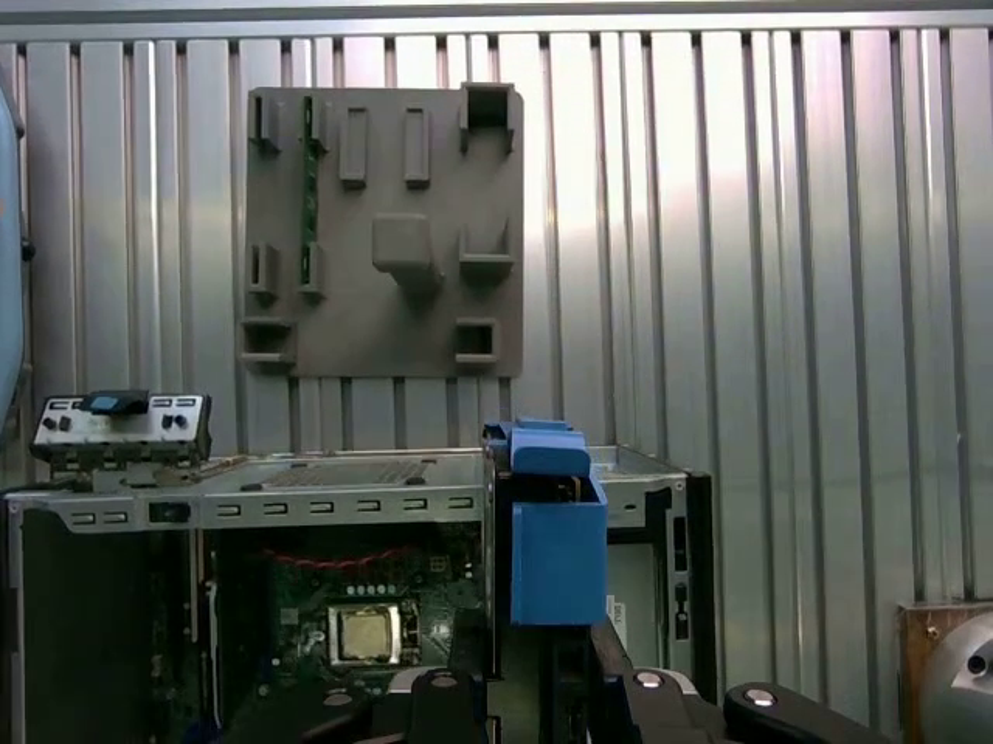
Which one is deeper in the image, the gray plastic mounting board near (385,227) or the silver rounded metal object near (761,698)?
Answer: gray plastic mounting board
